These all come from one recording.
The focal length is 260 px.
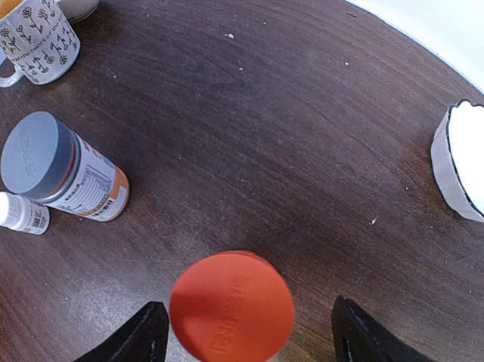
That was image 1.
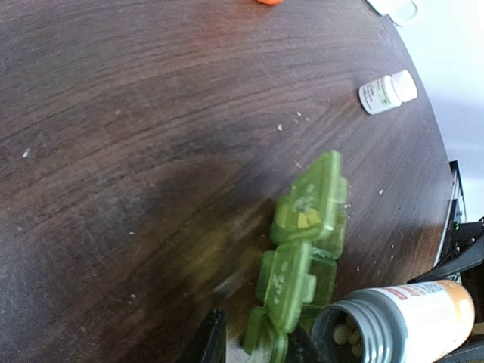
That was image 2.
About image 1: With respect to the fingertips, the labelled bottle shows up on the left side of the frame.
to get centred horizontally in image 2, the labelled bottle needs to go left.
